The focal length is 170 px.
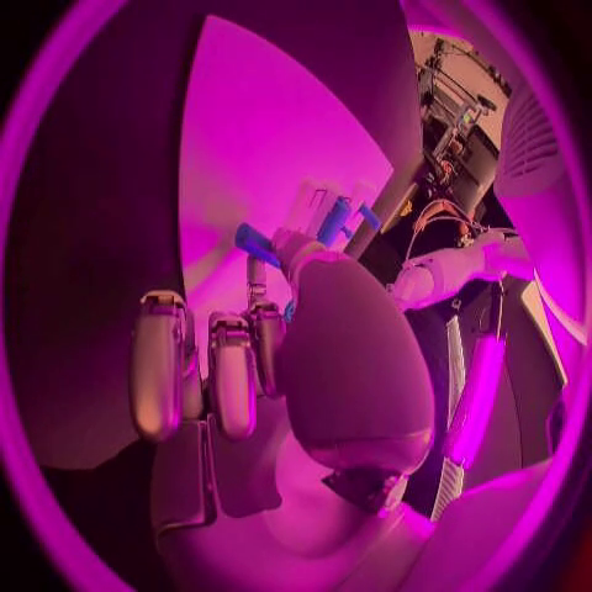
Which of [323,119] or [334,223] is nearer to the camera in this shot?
[323,119]

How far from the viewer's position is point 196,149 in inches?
2.58

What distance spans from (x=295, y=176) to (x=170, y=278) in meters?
0.123

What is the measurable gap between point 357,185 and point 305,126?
15.3cm

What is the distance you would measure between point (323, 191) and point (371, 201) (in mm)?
227

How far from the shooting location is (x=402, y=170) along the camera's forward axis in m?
0.334

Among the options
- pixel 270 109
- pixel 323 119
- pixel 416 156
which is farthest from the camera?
pixel 416 156

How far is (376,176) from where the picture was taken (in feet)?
0.820

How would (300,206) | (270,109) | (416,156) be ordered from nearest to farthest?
(270,109)
(300,206)
(416,156)

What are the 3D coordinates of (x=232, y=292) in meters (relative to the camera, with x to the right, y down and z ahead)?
(-0.068, -0.002, 0.182)

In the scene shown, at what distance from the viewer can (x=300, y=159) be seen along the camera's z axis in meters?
0.121

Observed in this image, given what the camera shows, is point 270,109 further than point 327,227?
No

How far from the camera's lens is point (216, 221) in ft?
0.349

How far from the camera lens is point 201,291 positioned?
141 millimetres

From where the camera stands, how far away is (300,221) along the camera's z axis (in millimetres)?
167

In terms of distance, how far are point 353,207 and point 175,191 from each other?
0.261m

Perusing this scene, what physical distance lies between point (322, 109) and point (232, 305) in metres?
0.188

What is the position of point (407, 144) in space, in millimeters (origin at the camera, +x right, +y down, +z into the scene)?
(246, -256, 248)

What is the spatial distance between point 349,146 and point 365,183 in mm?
110

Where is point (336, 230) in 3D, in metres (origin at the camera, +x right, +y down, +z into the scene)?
(0.053, -0.062, 0.191)

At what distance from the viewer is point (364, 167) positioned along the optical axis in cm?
19.7

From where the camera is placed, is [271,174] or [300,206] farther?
[300,206]

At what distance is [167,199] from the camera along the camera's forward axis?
0.238ft
